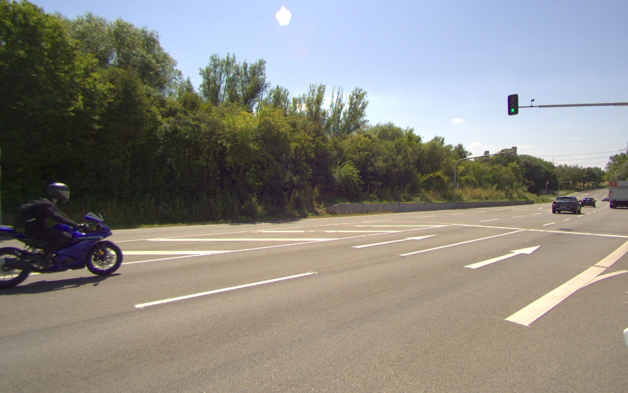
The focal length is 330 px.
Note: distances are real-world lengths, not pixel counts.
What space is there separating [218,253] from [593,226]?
1682 cm

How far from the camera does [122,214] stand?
16604 millimetres

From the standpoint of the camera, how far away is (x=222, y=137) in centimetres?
2051

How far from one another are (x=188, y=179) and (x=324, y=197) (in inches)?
440

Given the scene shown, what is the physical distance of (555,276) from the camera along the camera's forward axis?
609 cm

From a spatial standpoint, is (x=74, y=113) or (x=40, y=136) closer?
(x=40, y=136)

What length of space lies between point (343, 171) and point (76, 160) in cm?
1883

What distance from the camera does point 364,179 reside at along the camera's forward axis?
1255 inches

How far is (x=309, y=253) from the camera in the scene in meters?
8.19

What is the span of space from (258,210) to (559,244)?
52.8ft

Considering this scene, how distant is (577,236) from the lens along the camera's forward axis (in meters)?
11.7

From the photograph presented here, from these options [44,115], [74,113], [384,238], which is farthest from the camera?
[74,113]

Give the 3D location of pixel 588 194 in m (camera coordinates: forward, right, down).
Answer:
(49.08, 41.19, -0.25)

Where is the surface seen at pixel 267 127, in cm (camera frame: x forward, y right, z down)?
(2086, -289, -418)

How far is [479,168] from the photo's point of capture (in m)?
57.2

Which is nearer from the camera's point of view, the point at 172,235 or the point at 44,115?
the point at 172,235

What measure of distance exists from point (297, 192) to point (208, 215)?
7351mm

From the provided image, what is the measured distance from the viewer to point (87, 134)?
60.4 ft

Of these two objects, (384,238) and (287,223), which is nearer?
(384,238)

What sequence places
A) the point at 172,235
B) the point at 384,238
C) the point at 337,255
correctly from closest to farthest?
the point at 337,255 < the point at 384,238 < the point at 172,235

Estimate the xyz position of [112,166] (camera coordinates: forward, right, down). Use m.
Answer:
(17.40, -10.45, -1.49)

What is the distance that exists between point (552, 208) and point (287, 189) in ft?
76.8

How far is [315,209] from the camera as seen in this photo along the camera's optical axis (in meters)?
24.5
